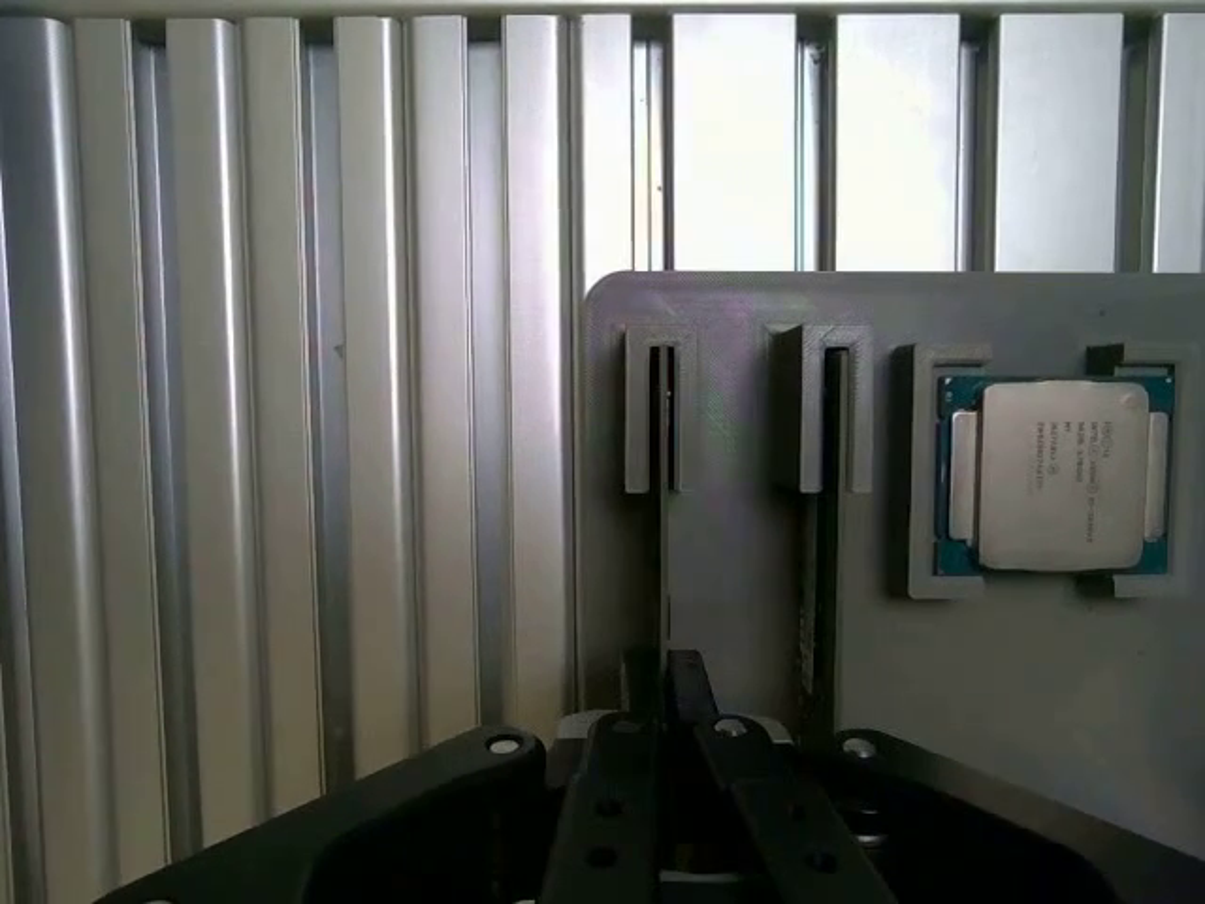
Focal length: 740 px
Measure the straight-line distance from the grey holder located at column 1017, row 737 to the ram located at column 661, row 564. around 9.9 centimeters
Please tell me the depth of the CPU as seen from the camera. around 16.3 centimeters
Please work out how wide the CPU is. around 5.2 centimeters
